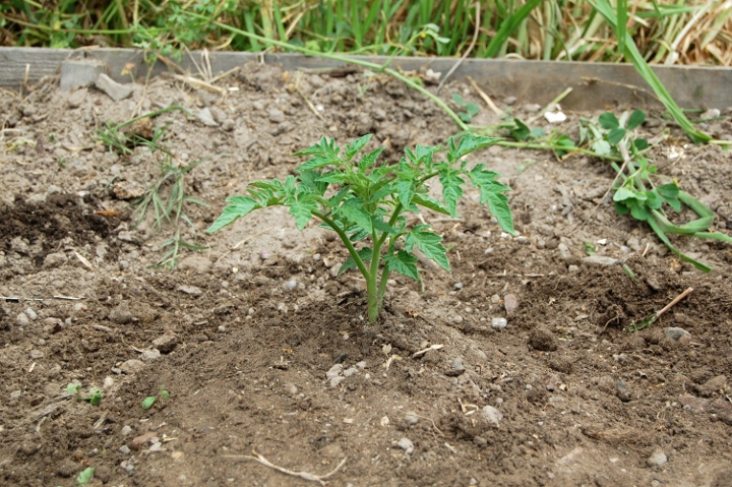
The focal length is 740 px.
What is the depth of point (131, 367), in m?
2.297
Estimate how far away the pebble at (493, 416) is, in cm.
204.9
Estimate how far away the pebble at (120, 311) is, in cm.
249.6
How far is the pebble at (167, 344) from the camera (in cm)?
239.3
